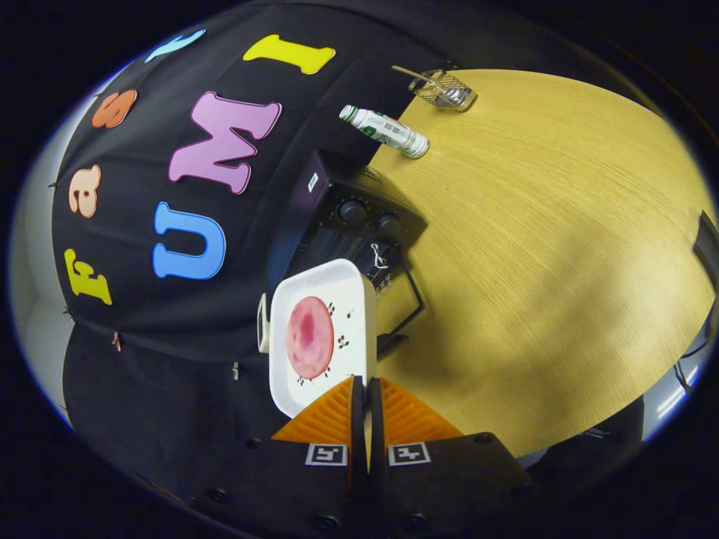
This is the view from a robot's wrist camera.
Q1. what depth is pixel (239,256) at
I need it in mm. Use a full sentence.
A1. Pixel (239,256) is at a depth of 832 millimeters.

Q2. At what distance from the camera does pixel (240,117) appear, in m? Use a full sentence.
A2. Pixel (240,117) is at a depth of 0.55 meters.

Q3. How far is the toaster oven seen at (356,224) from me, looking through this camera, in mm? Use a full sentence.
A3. The toaster oven seen at (356,224) sits 350 millimeters from the camera.

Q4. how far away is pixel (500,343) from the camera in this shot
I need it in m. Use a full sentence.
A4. The distance between the lens and pixel (500,343) is 0.24 meters.

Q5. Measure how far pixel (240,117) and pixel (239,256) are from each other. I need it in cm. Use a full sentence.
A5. The estimated distance from pixel (239,256) to pixel (240,117) is 57 centimeters.

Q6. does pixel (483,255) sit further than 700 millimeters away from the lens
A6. nope

